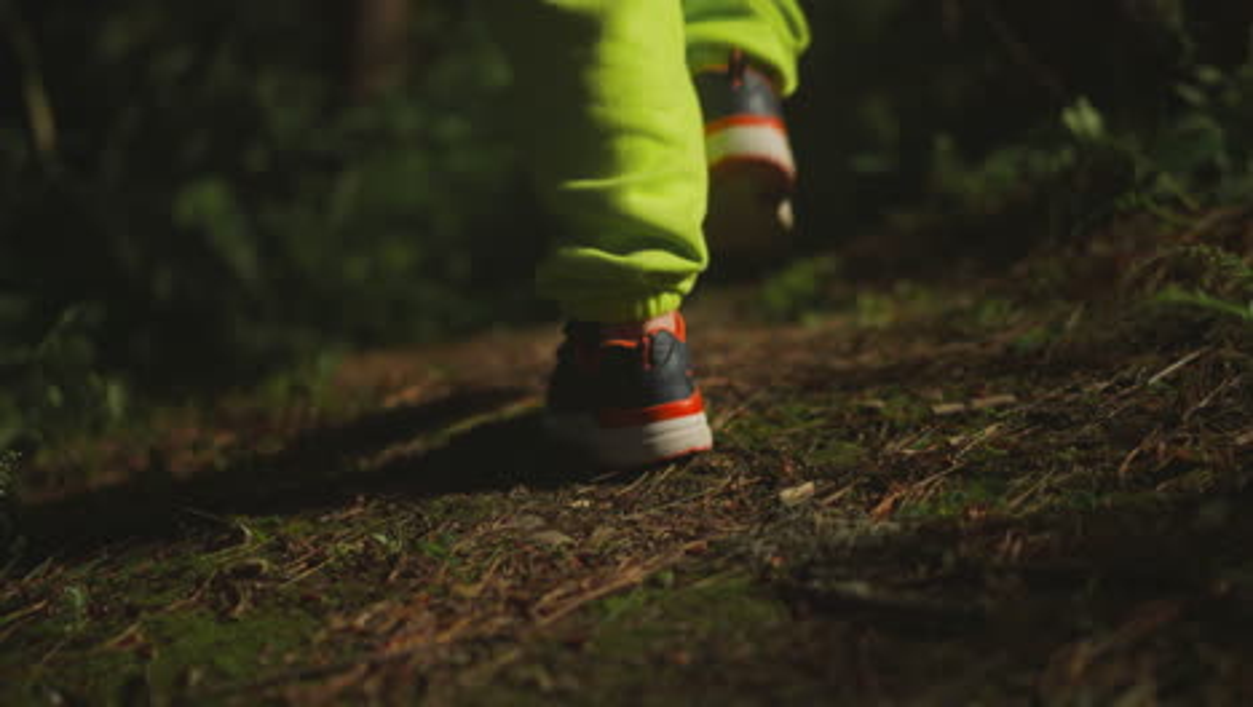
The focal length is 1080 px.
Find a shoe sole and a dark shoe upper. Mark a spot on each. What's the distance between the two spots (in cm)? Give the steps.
Shoe sole: at (633, 440), depth: about 56.4 cm
Dark shoe upper: at (625, 373), depth: about 57.0 cm
Difference across the image: about 3.5 cm
Depth difference = 57.0 - 56.4 = 0.6 cm
Distance = sqrt(difference across the image^2 + depth difference^2) = sqrt(3.5^2 + 0.6^2) = 3.6 cm
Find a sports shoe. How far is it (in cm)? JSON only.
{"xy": [745, 162], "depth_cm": 66.4}
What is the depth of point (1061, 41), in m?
0.916
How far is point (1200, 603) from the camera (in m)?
0.390
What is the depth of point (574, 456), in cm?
59.2
